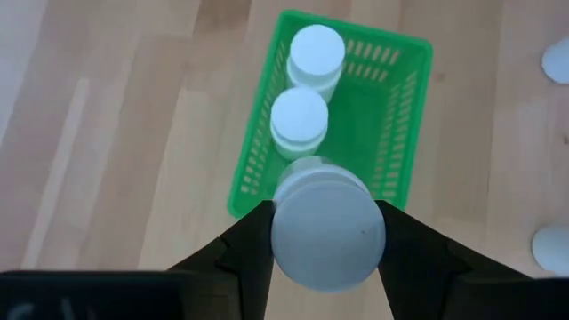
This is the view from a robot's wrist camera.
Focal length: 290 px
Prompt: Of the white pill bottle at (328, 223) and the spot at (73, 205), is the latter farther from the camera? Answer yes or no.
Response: yes

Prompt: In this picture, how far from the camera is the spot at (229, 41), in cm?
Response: around 26.7 centimeters

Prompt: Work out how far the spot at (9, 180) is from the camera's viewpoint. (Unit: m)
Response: around 0.247 meters

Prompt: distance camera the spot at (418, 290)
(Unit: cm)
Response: around 6.9 centimeters

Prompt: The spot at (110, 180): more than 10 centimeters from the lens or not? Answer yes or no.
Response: yes

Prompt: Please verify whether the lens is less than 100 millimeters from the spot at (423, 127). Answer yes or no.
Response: no

